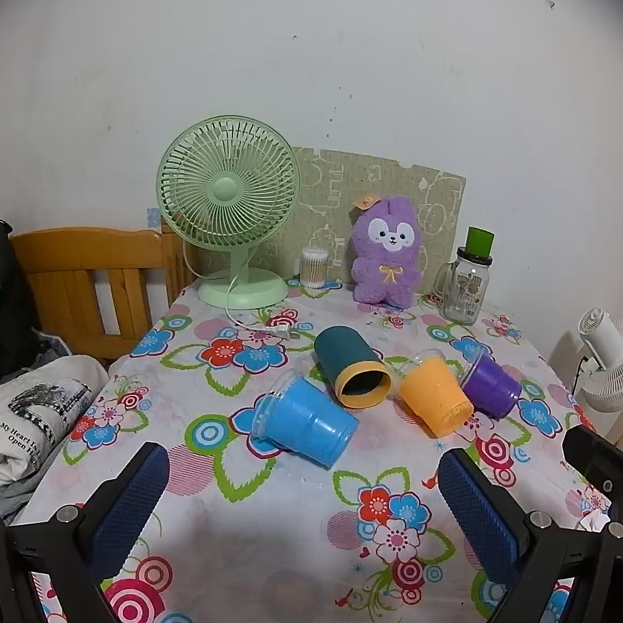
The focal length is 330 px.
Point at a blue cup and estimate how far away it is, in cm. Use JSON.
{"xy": [307, 420], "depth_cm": 28.0}
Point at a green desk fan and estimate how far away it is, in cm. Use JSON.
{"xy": [230, 212], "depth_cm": 43.7}
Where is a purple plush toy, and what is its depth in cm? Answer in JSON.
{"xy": [386, 251], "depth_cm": 57.5}
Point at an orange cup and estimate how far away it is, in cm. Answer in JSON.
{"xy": [436, 399], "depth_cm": 32.4}
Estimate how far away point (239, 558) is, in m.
0.214
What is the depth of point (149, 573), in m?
0.189
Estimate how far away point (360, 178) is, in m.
0.590
